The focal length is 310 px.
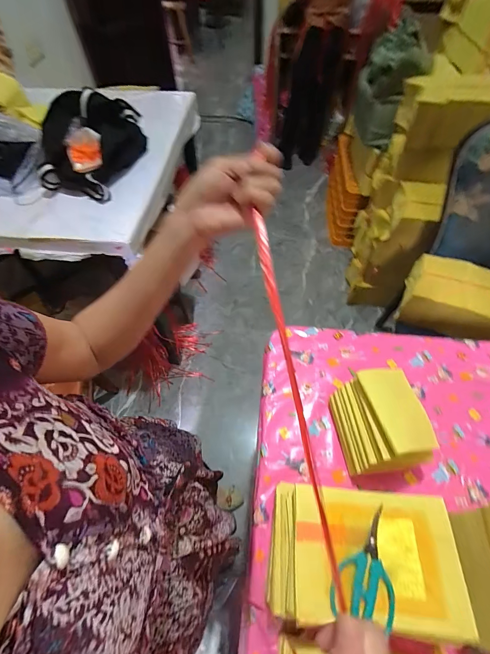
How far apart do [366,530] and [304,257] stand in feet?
5.318

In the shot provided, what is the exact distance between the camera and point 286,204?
1.963 m

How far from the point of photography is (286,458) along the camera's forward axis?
62.2 cm

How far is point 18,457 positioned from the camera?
187mm

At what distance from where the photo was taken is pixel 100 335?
1.247 ft

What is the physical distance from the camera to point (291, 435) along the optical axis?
0.642m

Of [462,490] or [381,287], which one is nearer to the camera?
[462,490]

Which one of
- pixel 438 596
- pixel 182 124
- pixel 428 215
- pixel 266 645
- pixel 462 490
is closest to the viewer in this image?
pixel 438 596

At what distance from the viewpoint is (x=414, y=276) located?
1139 mm

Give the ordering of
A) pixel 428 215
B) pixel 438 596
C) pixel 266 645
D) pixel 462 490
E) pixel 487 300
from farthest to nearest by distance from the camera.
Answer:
pixel 428 215 → pixel 487 300 → pixel 462 490 → pixel 266 645 → pixel 438 596

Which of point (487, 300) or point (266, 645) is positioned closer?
point (266, 645)

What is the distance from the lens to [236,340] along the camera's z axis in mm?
1614

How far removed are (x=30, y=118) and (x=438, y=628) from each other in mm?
1768

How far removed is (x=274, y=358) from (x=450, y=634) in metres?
0.504

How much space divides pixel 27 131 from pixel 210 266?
1089mm

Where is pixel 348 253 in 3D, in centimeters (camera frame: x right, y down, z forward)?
(61.8, -43.6, 182.0)

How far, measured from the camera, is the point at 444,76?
3.879 feet

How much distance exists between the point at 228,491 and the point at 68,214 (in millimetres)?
1142

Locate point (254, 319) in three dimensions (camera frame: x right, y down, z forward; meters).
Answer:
(0.052, -0.042, 1.635)

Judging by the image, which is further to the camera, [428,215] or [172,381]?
[172,381]

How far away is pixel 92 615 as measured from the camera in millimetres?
193

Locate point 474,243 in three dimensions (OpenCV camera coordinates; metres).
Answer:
(0.857, -0.310, 1.143)

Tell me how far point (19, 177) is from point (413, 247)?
1463 millimetres
